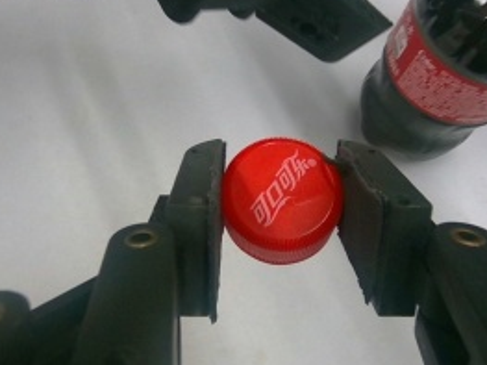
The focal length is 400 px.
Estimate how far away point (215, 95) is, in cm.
25.2
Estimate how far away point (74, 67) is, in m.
0.260
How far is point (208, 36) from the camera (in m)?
0.266
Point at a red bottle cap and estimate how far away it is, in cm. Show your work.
Pixel: (282, 199)
Opposite edges: (282, 138), (282, 264)
Size in pixels = 264 - 138 = 126 px
Physical size ~ 2.8 cm
Distance from the camera = focal length * physical size / size in pixels = 400 * 2.8 / 126 = 8.9 cm
